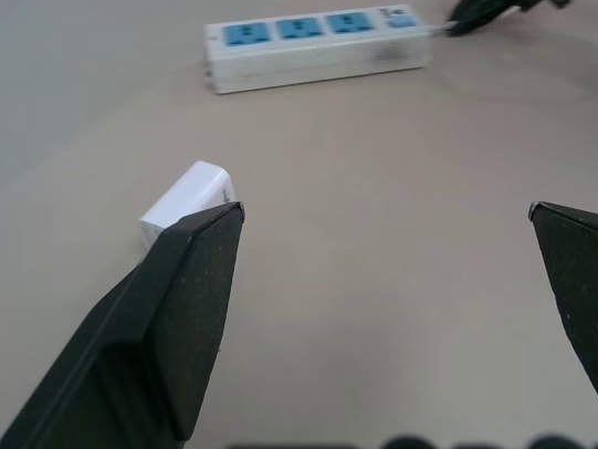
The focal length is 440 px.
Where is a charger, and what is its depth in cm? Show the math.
Position in the image: (190, 194)
Edge pixels: (141, 223), (228, 174)
Apparent size = √((228 - 141)² + (223 - 174)²) = 100 px
Actual size ≈ 4.6 cm
Distance from the camera = focal length × actual size / apparent size = 440 × 4.6 / 100 = 20.2 cm
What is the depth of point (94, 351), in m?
0.056
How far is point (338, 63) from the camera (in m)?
0.339
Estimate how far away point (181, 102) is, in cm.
31.9
